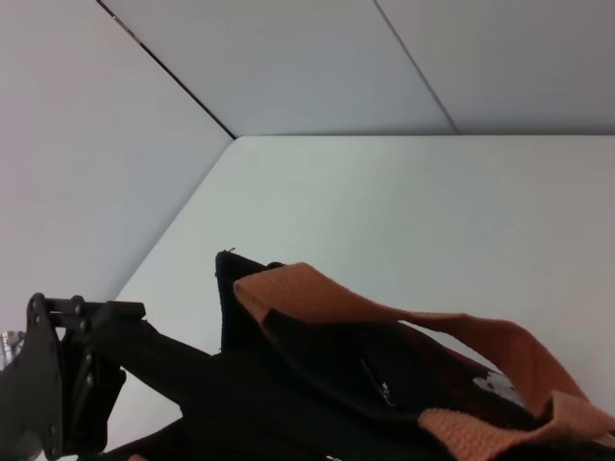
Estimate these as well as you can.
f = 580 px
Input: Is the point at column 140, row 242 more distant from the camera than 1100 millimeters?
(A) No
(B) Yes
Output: A
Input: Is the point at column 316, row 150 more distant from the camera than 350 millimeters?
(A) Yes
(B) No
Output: A
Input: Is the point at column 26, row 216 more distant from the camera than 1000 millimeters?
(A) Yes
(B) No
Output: B
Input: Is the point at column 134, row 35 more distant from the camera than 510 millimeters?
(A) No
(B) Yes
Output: B
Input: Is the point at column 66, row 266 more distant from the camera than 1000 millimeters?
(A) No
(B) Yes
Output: A
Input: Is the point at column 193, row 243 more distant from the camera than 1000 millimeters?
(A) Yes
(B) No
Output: B
